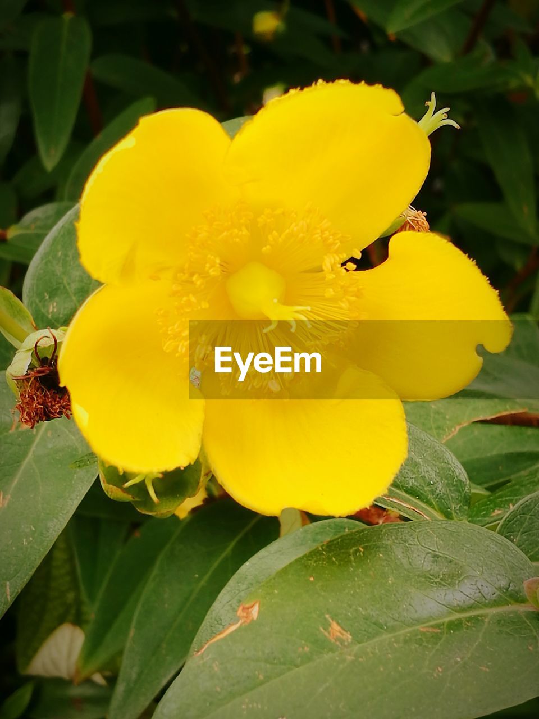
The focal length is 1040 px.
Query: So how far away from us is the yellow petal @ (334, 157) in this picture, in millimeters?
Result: ~131 mm
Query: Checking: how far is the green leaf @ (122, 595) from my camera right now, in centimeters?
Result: ~17.0 cm
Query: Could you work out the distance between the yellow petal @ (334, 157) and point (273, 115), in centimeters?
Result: ~1.1 cm
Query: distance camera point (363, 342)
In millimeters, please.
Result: ~142 mm
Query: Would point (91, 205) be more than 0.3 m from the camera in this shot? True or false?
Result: false
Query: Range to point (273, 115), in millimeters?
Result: ~124 mm
